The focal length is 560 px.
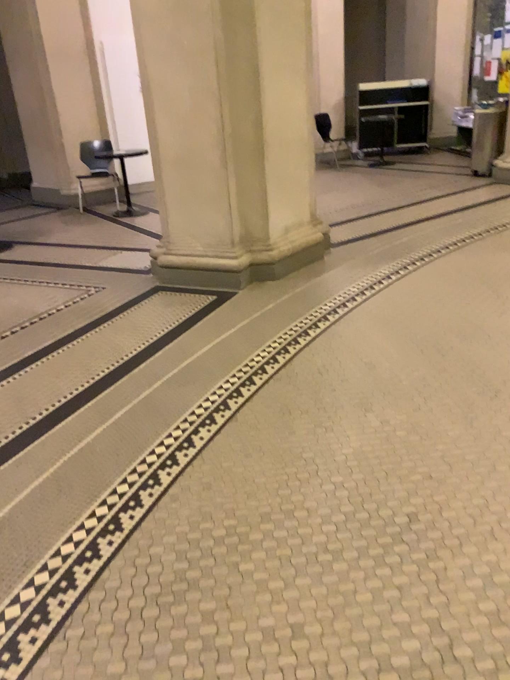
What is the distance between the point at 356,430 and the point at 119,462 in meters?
0.95

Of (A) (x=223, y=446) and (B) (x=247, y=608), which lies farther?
(A) (x=223, y=446)

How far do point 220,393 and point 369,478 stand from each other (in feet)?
2.90

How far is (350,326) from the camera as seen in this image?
3.23m

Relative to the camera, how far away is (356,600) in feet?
5.07

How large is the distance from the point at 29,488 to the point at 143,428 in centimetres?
52

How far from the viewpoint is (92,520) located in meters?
1.90

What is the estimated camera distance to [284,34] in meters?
3.84

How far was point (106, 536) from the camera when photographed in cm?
183

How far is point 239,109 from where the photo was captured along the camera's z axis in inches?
150

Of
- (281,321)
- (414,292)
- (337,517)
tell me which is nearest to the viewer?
(337,517)

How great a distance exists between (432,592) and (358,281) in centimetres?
260

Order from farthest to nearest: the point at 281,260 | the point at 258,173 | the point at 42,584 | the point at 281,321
the point at 281,260 → the point at 258,173 → the point at 281,321 → the point at 42,584

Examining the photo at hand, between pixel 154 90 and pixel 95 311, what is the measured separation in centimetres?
155

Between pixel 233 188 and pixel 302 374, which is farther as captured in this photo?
pixel 233 188

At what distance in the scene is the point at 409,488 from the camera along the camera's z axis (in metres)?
1.94

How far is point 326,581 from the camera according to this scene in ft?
5.27

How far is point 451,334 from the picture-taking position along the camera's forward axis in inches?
120

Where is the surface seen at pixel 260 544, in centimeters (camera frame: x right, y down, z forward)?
(2, 66, 175)

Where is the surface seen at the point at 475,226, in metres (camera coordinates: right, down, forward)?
(1.97, -0.95, 4.99)

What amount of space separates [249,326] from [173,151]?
1.44m

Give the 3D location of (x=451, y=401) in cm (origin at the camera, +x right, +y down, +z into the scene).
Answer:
(85, 30, 243)
